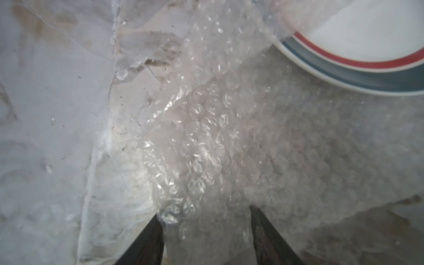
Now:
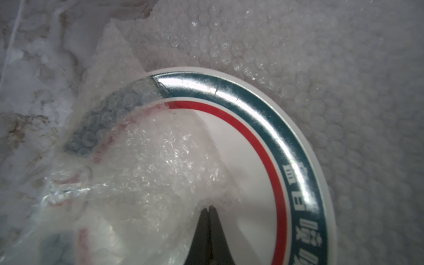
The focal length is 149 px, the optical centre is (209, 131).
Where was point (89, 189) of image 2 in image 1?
out of view
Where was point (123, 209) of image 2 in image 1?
out of view
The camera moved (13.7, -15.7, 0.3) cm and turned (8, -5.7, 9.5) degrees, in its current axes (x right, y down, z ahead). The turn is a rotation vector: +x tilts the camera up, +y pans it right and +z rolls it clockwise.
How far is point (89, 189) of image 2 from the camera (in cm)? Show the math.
Same point in image 1: out of view, so can't triangulate
Depth by eye ≈ 11.5 cm
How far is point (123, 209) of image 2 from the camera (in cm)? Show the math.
Same point in image 1: out of view, so can't triangulate
Depth by eye ≈ 11.1 cm
